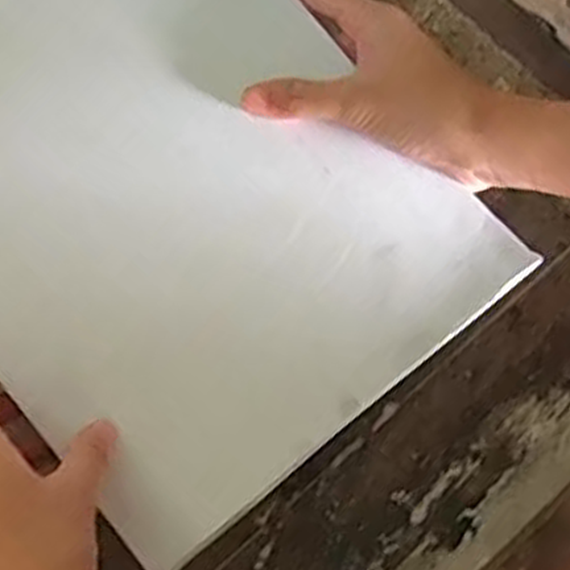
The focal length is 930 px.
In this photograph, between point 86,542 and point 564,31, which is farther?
point 564,31

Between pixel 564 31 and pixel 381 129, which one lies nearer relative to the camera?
pixel 381 129

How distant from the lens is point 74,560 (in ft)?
0.986

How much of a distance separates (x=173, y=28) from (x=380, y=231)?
0.439 ft

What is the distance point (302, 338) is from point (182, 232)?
0.071 meters

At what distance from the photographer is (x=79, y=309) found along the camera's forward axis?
398 mm

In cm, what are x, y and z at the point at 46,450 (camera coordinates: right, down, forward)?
(-9.7, 6.8, 38.2)

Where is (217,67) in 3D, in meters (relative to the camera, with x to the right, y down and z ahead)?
(-0.031, -0.099, 0.424)

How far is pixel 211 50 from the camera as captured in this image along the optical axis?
0.426 m

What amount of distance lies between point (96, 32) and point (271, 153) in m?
0.099

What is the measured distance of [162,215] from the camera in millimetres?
412

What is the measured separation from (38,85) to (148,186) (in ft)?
0.229

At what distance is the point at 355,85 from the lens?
39.4cm

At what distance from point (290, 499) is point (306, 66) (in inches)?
7.70

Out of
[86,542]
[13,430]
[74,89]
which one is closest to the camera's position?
[86,542]

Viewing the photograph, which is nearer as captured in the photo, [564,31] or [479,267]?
[479,267]

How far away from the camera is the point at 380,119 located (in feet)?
1.289

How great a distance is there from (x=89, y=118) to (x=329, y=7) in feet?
0.392

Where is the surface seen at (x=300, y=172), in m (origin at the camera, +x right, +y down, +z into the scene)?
(0.007, -0.050, 0.413)

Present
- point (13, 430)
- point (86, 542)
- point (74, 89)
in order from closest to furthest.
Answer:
point (86, 542)
point (13, 430)
point (74, 89)

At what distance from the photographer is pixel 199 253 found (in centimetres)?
40.8

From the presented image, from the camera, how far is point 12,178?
0.413m

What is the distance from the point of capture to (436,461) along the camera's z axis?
0.423 metres
